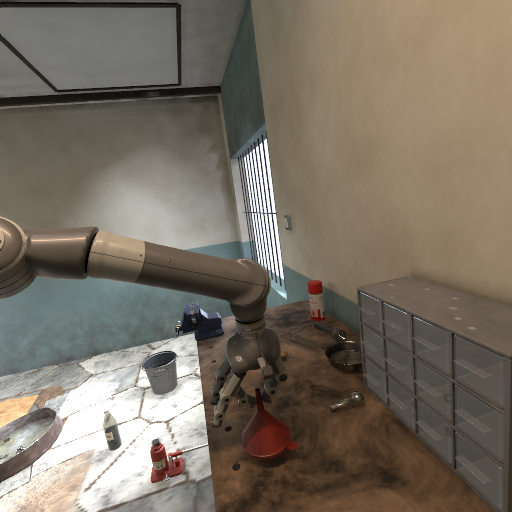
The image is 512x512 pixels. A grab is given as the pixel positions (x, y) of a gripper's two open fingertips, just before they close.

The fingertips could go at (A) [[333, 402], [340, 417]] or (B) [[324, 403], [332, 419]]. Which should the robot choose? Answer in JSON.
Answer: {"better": "A", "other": "slips"}

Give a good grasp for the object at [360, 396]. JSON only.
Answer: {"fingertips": [[338, 400], [348, 415]]}

